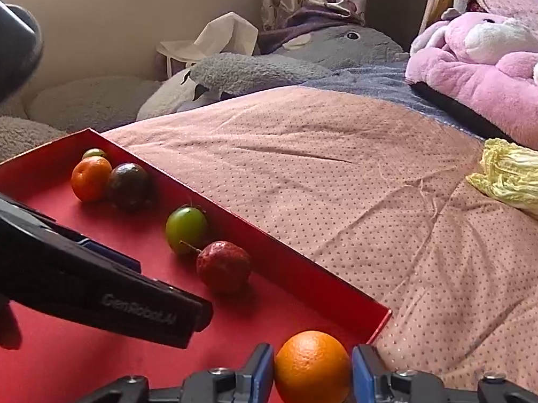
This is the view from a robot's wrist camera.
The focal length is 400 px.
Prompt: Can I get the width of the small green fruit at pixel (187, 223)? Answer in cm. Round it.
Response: About 3 cm.

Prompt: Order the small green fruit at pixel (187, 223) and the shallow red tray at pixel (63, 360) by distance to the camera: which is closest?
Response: The shallow red tray is nearer.

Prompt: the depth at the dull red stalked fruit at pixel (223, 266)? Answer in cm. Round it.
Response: Around 24 cm.

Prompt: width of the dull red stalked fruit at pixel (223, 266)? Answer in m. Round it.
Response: Roughly 0.04 m.

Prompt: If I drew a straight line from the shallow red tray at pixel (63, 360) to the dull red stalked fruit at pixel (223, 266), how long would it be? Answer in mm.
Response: It's about 117 mm.

